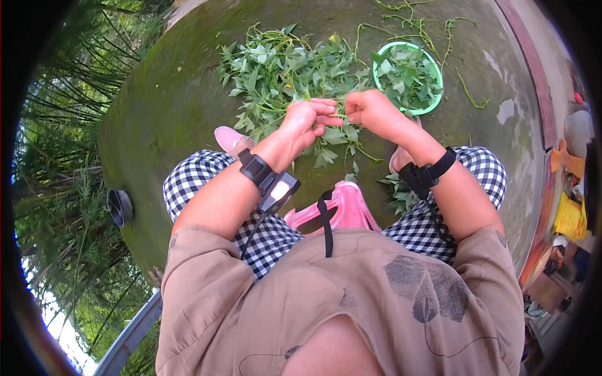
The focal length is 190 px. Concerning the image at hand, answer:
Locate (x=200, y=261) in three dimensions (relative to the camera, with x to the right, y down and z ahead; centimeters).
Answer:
(-13.4, 8.9, 20.2)

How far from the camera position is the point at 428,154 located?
0.24m

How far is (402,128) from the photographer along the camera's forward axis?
10.09 inches

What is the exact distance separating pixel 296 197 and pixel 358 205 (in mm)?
279

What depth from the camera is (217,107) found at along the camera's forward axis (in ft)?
2.38

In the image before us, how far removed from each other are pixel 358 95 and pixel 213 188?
27.3cm

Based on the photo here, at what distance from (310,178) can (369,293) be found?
0.61m

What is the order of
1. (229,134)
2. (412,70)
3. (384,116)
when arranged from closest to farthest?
1. (384,116)
2. (412,70)
3. (229,134)

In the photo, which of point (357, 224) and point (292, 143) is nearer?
point (292, 143)

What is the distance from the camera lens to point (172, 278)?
0.573 ft

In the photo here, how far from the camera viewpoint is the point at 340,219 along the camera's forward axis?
55.4 centimetres

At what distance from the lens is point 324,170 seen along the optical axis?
0.76 meters

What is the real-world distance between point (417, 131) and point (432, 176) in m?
0.07

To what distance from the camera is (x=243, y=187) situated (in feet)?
0.90

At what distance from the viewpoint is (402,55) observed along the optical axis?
1.740 feet

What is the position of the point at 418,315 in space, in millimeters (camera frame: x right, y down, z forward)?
(118, 135, 150)

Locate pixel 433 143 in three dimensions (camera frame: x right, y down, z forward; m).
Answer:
(0.191, -0.070, 0.245)

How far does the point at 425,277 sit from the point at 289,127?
297 millimetres

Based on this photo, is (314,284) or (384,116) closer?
(314,284)

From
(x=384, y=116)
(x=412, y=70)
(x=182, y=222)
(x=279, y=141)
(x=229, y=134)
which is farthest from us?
(x=229, y=134)

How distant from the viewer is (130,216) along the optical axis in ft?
3.45

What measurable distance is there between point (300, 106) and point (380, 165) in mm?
523

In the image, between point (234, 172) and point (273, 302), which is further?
point (234, 172)
